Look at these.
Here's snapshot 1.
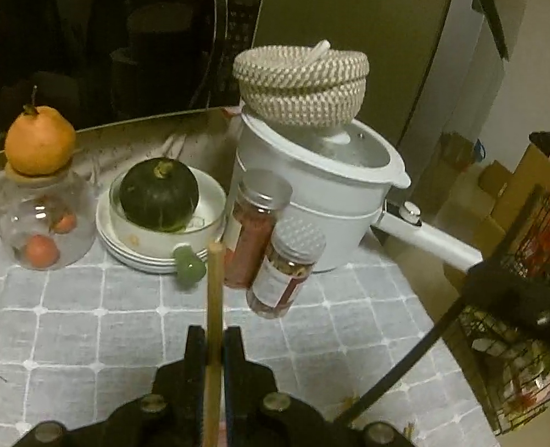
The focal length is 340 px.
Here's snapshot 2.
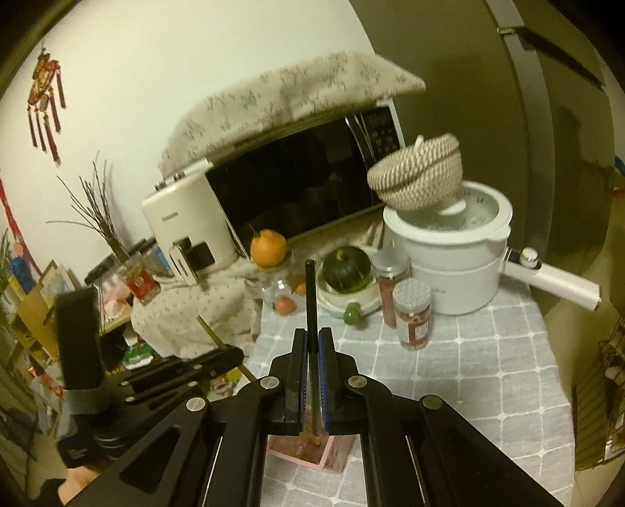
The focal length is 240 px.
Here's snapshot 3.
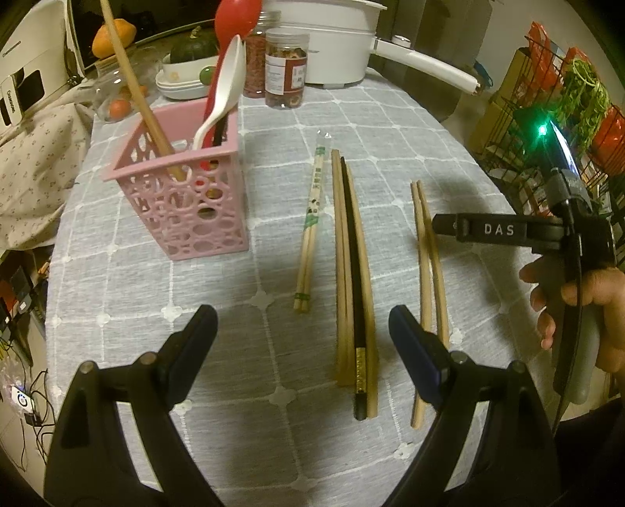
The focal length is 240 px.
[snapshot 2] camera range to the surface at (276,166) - 47 centimetres.
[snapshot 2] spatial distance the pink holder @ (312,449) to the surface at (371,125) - 63 centimetres.
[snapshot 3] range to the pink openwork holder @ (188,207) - 13 centimetres.
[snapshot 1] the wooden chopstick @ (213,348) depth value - 11 centimetres.
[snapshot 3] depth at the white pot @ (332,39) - 26 centimetres.
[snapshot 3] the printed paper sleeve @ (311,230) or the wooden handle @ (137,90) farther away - The printed paper sleeve.
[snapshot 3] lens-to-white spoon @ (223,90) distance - 12 centimetres.
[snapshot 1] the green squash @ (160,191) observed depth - 37 centimetres.
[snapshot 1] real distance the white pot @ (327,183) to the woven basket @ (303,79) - 12 centimetres.
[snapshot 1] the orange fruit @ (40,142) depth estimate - 27 centimetres.
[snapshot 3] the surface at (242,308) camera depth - 16 centimetres.
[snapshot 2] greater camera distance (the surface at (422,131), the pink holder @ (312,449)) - The surface at (422,131).
